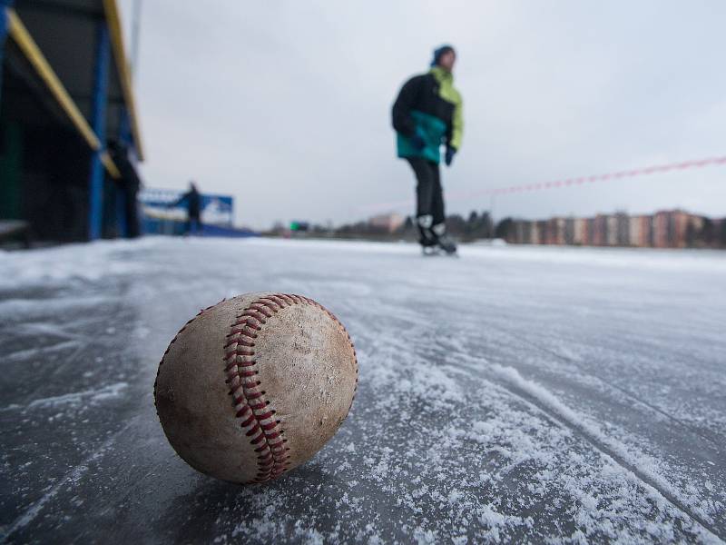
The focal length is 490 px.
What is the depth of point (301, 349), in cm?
109.5
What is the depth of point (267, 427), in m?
1.05
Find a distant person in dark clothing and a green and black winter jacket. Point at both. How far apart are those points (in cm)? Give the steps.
Distant person in dark clothing: at (426, 138), depth ≈ 422.6 cm
Green and black winter jacket: at (428, 114), depth ≈ 418.5 cm
Offset across the image ≈ 19.2 cm
Depth offset = 422.6 - 418.5 = 4.1 cm
Distance = √(offset across the image² + depth offset²) = √(19.2² + 4.1²) = 19.6 cm
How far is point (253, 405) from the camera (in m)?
1.05
